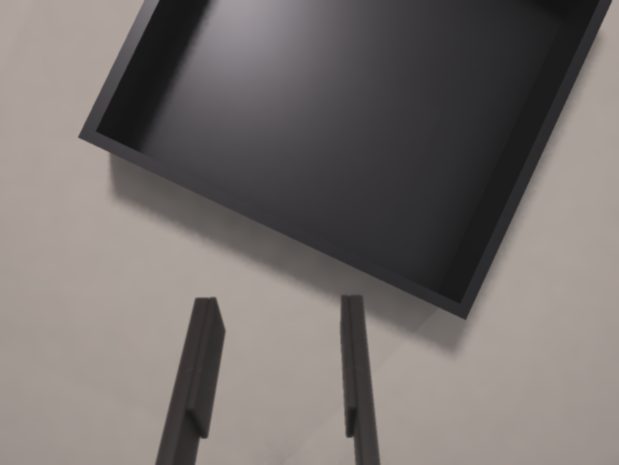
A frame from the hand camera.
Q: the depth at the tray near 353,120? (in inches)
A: 8.8 in.
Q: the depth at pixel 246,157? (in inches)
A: 8.6 in.
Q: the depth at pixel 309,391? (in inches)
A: 8.8 in.
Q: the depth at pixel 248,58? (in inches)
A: 8.6 in.
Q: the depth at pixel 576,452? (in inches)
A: 9.2 in.
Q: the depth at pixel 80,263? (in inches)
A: 8.5 in.
